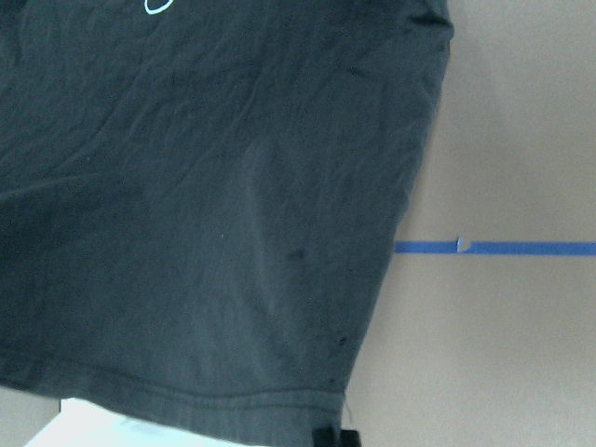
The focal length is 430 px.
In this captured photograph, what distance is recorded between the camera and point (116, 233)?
43.1 centimetres

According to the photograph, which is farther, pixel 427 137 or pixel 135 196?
pixel 135 196

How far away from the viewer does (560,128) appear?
317 mm

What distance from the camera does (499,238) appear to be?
328mm

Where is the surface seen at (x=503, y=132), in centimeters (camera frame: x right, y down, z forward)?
(15.6, -6.9, 33.0)

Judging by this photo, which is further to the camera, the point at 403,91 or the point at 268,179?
the point at 268,179

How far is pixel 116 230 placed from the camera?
0.432 m

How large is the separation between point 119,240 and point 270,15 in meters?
0.260

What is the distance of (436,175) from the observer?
344 mm

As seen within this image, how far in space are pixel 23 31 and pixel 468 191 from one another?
0.528m

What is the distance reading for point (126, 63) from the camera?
1.483ft

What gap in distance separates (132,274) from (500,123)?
13.64 inches

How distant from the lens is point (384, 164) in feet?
1.156

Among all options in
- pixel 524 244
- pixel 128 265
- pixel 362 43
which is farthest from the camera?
pixel 128 265

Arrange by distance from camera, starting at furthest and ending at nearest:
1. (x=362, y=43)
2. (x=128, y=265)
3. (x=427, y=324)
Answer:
(x=128, y=265)
(x=362, y=43)
(x=427, y=324)

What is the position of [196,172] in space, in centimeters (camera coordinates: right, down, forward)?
(-10.0, -4.8, 41.6)

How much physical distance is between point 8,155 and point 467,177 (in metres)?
0.495

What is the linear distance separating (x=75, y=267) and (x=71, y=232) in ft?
0.131

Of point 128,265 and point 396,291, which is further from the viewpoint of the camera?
point 128,265

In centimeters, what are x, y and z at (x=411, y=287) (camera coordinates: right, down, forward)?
(9.0, 5.3, 34.7)

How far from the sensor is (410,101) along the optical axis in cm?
35.0

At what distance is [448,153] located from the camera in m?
0.342

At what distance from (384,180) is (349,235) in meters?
0.053
